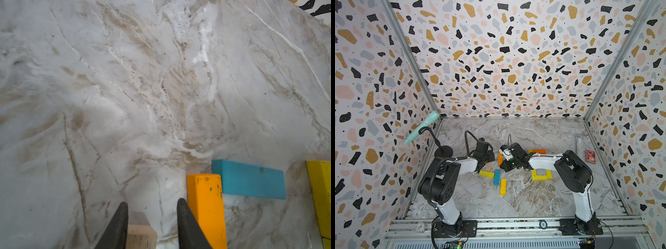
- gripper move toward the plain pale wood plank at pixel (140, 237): Left by 5 millimeters, then down by 25 millimeters, then back by 4 millimeters
